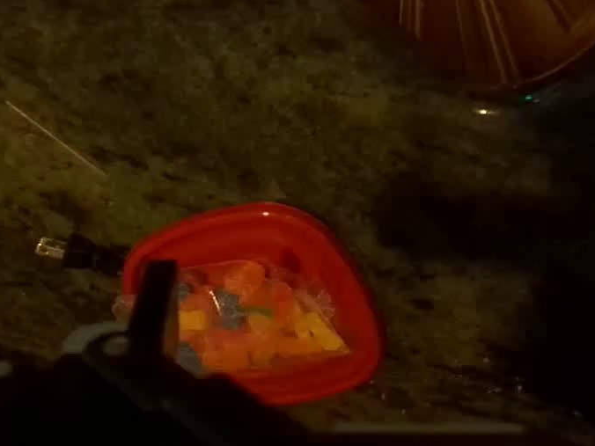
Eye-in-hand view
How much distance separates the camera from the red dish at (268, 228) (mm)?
It's about 358 millimeters away.
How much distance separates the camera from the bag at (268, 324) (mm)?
It's about 379 millimeters away.
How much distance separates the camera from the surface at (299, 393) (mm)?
It's about 394 millimeters away.
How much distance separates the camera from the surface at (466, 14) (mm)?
It's about 300 millimeters away.
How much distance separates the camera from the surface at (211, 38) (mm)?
It's about 319 millimeters away.
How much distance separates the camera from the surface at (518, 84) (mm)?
It's about 306 millimeters away.
